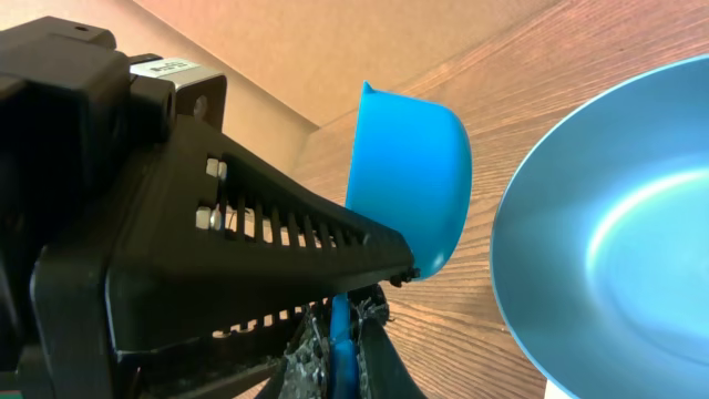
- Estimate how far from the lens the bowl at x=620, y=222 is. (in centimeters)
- ~22.0 cm
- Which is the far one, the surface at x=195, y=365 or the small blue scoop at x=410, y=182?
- the small blue scoop at x=410, y=182
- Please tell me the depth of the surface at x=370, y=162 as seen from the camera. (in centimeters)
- ~11.7 cm
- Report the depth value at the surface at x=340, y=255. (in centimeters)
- ~9.2 cm
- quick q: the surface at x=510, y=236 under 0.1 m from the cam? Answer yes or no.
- no
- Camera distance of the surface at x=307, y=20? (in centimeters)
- ~58.1 cm
